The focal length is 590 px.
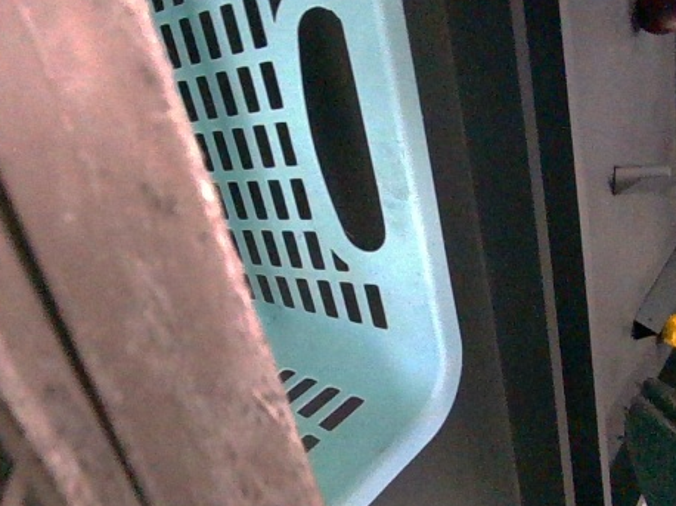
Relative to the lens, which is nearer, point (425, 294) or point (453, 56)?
point (425, 294)

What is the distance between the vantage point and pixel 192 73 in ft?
0.979

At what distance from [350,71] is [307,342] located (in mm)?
148

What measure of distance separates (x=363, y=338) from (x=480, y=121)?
15.14 inches

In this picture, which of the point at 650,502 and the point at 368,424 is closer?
the point at 650,502

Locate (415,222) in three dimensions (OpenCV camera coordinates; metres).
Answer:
(0.033, -0.013, 0.257)

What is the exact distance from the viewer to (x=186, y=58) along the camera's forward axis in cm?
29.7

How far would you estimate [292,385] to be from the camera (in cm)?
30.7

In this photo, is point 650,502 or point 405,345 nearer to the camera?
point 650,502

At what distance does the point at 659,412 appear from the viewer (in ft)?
0.287

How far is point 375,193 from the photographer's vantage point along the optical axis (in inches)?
10.41

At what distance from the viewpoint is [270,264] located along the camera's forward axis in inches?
12.83

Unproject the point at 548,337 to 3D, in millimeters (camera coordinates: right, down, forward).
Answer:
(241, 97, 674)

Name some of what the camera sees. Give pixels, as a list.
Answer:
- brown handle (109, 295)

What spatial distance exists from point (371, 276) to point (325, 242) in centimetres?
2.9

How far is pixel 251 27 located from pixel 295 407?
181 millimetres

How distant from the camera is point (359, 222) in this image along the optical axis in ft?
0.912

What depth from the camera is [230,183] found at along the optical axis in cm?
31.7
